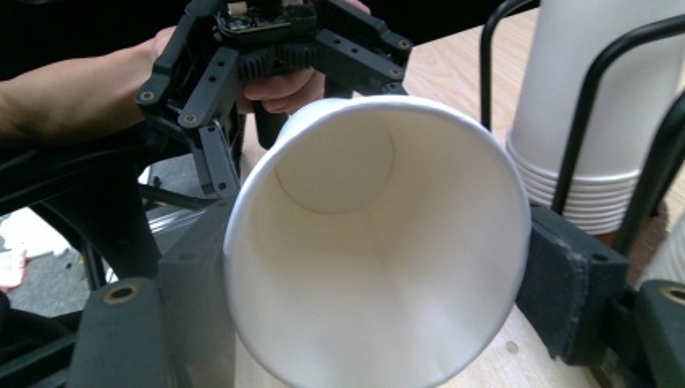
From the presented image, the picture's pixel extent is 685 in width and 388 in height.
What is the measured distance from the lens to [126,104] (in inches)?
11.28

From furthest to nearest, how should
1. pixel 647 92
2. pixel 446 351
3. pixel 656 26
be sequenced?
pixel 647 92 → pixel 656 26 → pixel 446 351

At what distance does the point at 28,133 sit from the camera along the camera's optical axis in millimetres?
299

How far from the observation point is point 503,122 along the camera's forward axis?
0.32 meters

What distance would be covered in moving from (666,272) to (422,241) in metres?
0.10

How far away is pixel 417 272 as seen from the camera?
0.347 ft

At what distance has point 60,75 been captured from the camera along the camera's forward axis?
28.3 cm

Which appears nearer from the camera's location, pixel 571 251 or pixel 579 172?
pixel 571 251

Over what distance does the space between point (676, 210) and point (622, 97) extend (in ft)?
0.38

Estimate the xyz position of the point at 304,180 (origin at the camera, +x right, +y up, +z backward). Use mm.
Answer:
(-16, 6, -147)

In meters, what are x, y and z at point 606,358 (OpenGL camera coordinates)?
(0.053, -0.033, -0.069)

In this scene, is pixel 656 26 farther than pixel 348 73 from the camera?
No

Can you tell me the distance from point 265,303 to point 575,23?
16.1 centimetres

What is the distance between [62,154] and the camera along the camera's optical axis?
0.31 m

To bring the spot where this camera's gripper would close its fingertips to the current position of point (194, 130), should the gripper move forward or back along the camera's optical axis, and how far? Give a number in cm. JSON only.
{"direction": "forward", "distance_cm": 2.7}

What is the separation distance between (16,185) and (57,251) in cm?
123.0

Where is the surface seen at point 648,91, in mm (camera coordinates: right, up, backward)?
(132, 44, -150)

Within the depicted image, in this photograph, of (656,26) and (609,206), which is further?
(609,206)

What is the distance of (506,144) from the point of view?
0.708 ft

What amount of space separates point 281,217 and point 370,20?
0.12 m

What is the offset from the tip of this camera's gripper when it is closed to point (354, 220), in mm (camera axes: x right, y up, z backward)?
(-3, -5, -39)

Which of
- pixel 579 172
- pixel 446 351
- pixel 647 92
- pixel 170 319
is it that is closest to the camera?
pixel 170 319

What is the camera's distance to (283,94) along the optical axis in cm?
19.5

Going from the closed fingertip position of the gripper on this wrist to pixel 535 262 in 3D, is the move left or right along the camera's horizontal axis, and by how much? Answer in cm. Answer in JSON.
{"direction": "right", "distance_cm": 3.5}

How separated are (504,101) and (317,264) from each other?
30.3 cm

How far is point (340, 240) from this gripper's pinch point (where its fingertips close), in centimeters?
2.9

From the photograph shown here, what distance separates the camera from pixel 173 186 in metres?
1.52
